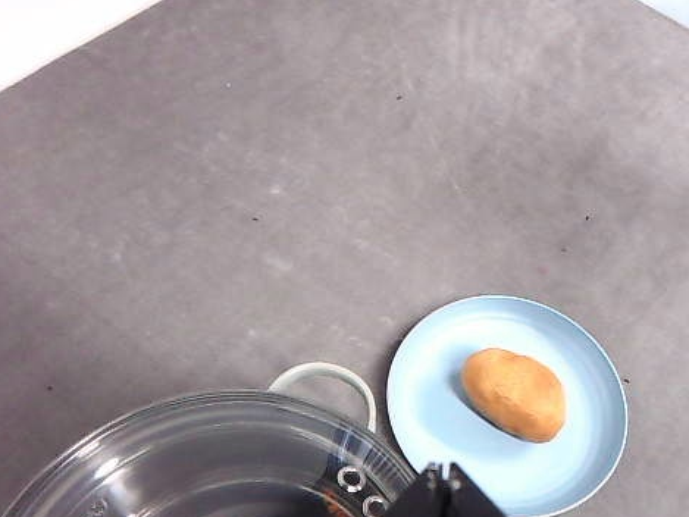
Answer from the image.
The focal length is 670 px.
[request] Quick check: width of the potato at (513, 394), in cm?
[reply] roughly 6.2 cm
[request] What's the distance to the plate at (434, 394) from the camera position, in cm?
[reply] It's about 56.1 cm away.
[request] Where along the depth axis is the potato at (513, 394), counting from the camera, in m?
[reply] It's about 0.511 m away.
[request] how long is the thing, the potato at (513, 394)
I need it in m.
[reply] I make the potato at (513, 394) about 0.090 m.
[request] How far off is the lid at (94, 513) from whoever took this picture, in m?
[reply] The lid at (94, 513) sits about 0.370 m away.
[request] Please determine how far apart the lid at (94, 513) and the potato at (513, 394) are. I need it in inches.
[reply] I'd say 11.4 in.
